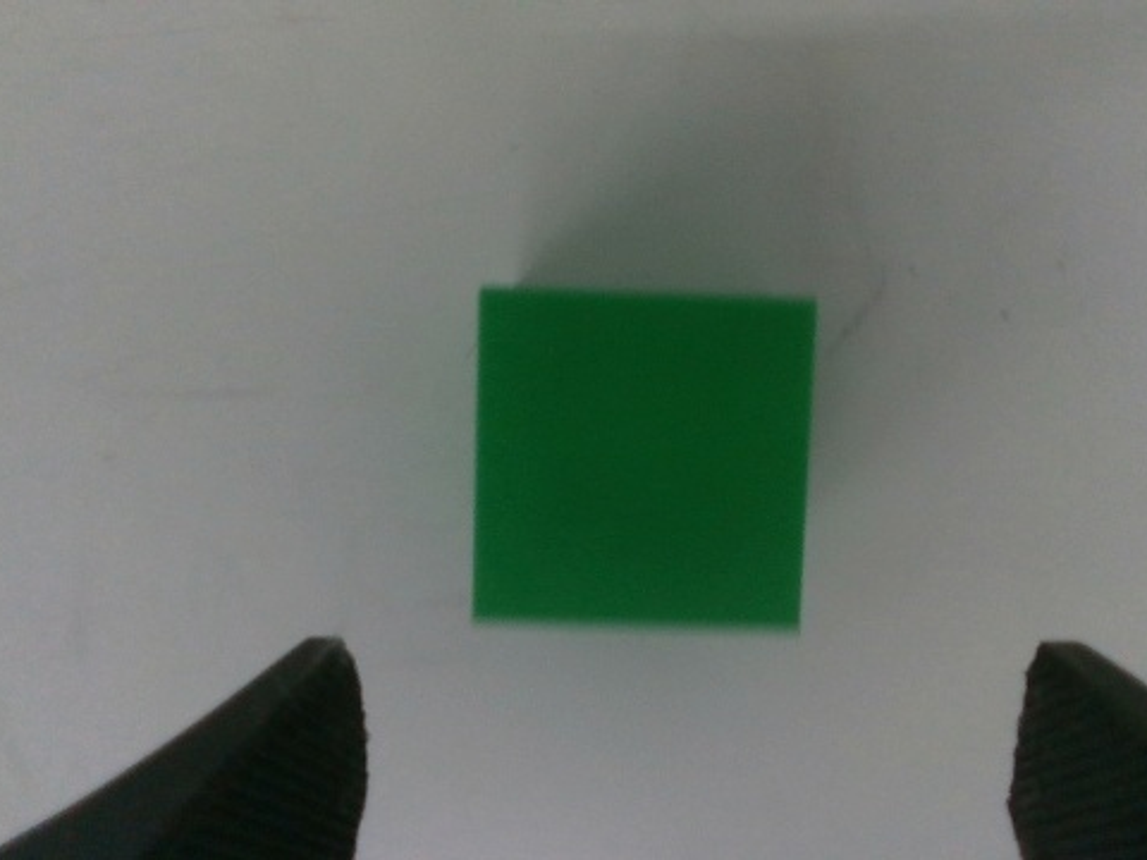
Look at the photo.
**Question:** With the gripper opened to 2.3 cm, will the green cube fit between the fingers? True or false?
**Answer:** False

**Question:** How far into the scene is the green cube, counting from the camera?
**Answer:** Approximately 15.5 cm

